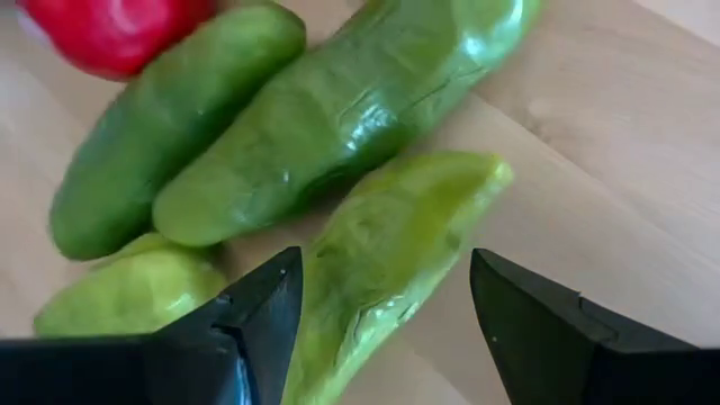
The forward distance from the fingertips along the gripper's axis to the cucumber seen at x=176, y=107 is 44 millimetres.
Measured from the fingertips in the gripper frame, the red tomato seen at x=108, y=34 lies 106 millimetres left, 67 millimetres up and 56 millimetres forward.
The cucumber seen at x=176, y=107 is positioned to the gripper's left.
